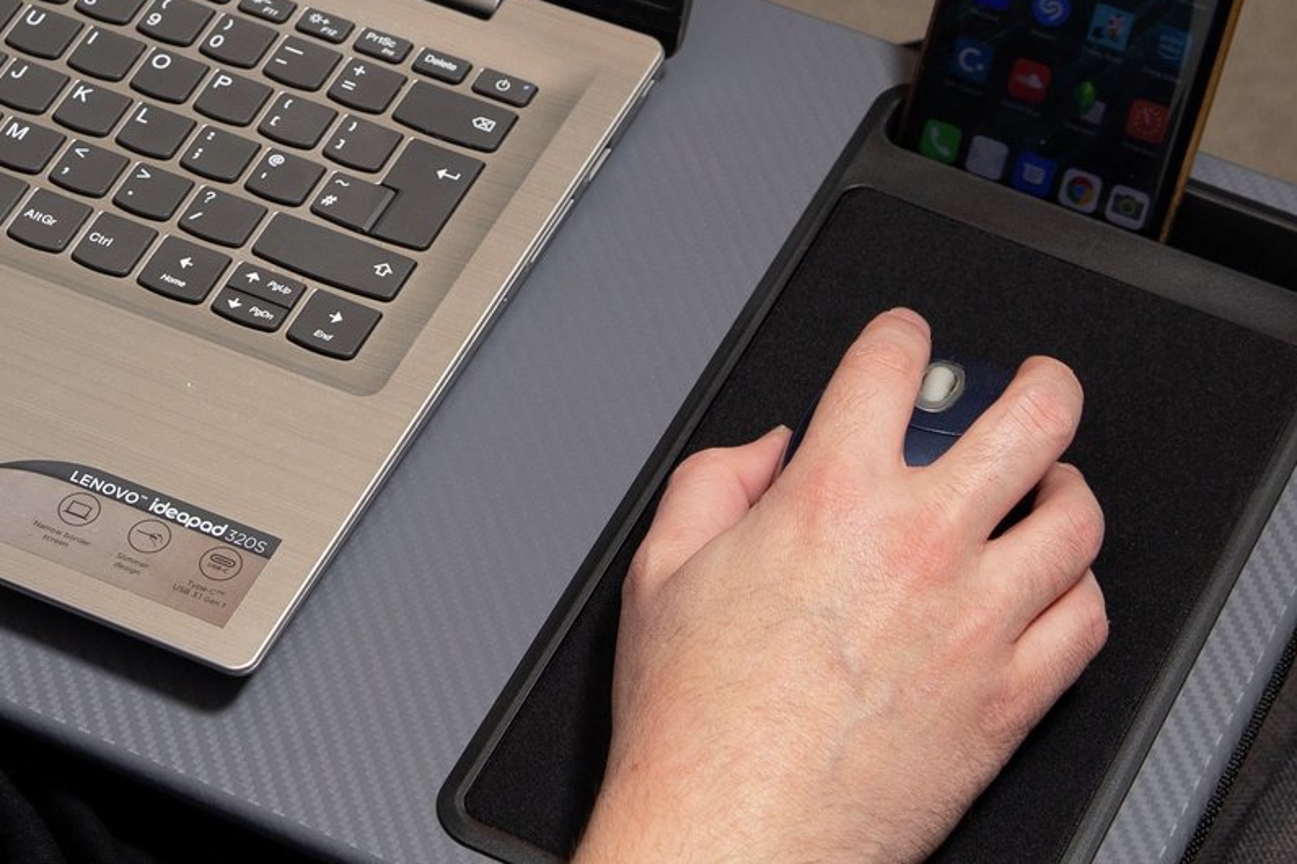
[request] Quick one: depth of the laptop keyboard at (61, 83)? Use m.
[reply] 1.081
[request] What is the longest dimension of the keyboard key at (333, 256)? Use m.
[reply] 0.040
[request] Straight-line distance, the laptop keyboard at (61, 83) to the keyboard key at (333, 256)? Use m.
[reply] 0.098
